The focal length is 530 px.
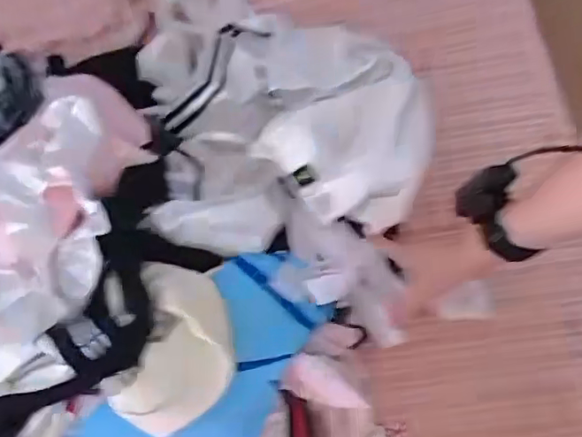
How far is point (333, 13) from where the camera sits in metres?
0.925

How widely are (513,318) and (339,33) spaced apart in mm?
454

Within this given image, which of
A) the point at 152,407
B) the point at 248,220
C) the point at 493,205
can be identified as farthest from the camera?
the point at 248,220

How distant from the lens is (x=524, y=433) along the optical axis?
59.0 cm

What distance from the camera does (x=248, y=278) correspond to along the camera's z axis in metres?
0.576

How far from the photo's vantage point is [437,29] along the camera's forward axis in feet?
2.866

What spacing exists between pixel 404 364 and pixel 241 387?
0.227 metres

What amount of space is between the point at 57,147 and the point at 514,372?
1.854 ft

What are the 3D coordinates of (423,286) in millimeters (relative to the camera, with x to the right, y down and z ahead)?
(159, 82, 629)

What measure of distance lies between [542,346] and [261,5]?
0.678 metres

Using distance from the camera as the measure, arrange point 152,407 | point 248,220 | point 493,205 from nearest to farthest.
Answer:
point 152,407
point 493,205
point 248,220

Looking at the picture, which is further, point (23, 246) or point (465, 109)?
point (465, 109)

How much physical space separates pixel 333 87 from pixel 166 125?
0.771ft

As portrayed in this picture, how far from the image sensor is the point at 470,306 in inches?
25.81

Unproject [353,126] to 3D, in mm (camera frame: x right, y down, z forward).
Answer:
(76, -108, 645)

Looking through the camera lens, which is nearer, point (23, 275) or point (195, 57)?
point (23, 275)

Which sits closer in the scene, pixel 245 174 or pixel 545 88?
pixel 245 174

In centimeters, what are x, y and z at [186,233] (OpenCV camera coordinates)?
(-11.4, 1.8, 59.1)

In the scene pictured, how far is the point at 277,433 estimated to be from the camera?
0.533 metres

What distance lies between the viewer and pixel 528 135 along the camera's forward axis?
76.2cm

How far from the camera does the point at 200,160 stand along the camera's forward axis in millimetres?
719

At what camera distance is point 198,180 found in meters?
0.671

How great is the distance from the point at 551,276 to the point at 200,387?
468 mm
